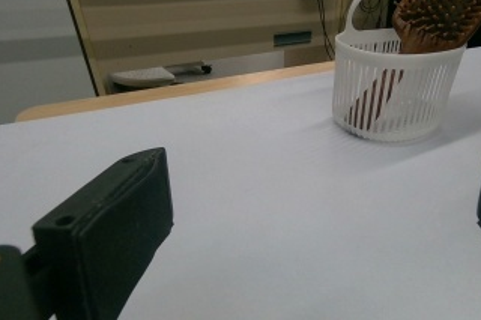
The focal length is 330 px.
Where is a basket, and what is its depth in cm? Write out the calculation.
Position in the image: (391, 87)
Edge pixels: (335, 47), (451, 85)
Size in pixels = sqrt((451 - 335)**2 + (85 - 47)**2) = 122 px
True size ~ 12.1 cm
Distance from the camera = focal length * true size / size in pixels = 330 * 12.1 / 122 = 32.7 cm
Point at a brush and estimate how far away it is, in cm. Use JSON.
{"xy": [450, 0], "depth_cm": 31.1}
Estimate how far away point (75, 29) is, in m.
1.163
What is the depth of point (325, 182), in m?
0.278
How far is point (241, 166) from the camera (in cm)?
29.7
